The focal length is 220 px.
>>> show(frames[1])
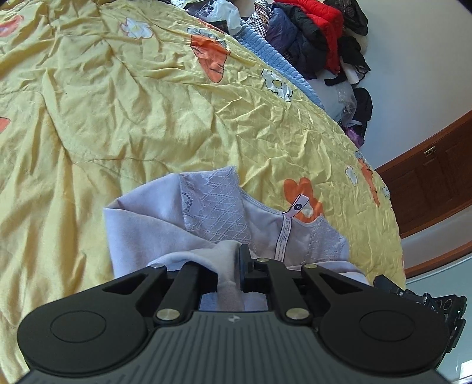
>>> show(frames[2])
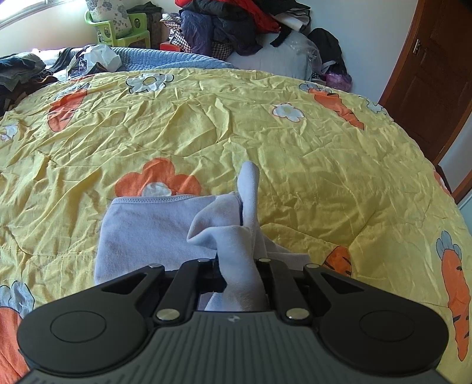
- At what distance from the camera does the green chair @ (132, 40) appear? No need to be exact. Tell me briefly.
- Looks like 133cm.
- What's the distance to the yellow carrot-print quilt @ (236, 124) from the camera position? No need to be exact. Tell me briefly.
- Estimated at 33cm.
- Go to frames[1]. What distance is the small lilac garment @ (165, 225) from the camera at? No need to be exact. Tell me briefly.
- Roughly 16cm from the viewpoint.
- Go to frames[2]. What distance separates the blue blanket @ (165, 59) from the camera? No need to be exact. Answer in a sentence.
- That's 50cm.
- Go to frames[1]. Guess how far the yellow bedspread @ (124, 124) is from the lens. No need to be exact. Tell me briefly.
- Maybe 19cm.
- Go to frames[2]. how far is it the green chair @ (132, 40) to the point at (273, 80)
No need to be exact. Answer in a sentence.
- That's roughly 161cm.
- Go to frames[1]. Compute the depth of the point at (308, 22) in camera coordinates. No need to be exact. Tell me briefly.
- 95cm, roughly.
